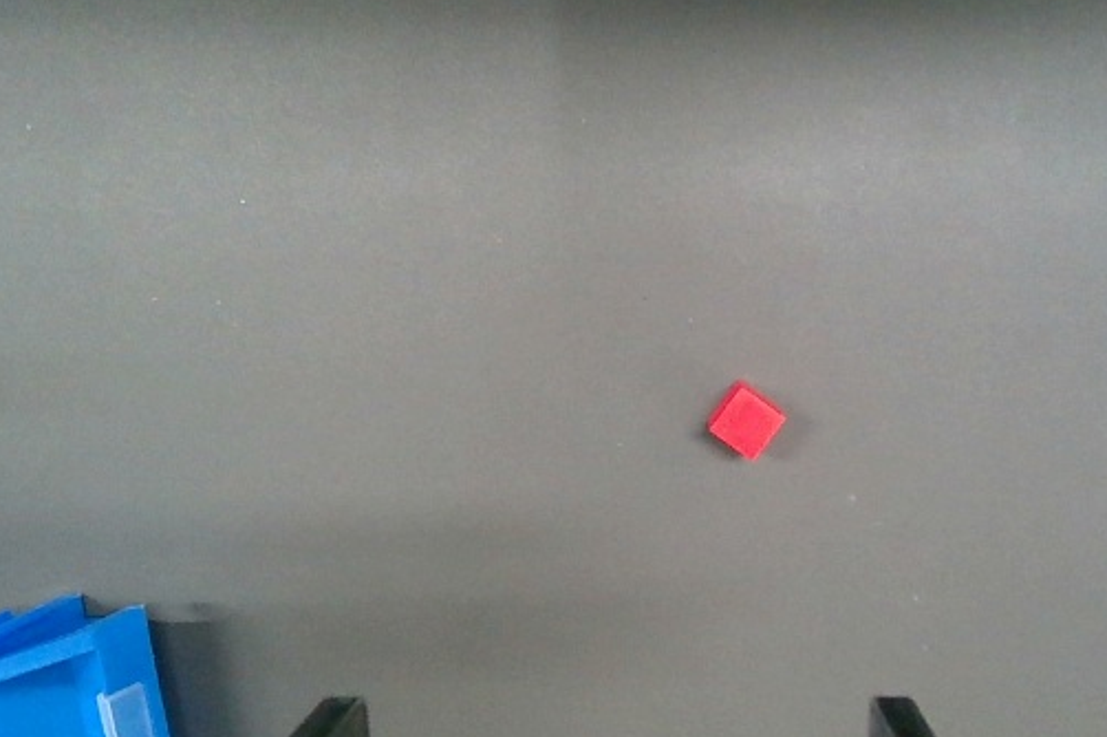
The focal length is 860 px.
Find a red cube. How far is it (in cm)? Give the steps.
Position in the image: (746, 422)
Endpoints: (722, 402), (771, 439)
Size in the image = √((771 - 722)² + (439 - 402)²) = 61 px
Physical size ≈ 4.1 cm
Depth = focal length · physical size / size in the image = 860 · 4.1 / 61 = 57.8 cm
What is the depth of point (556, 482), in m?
0.594
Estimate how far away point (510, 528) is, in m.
0.601
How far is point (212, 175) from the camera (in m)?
0.565
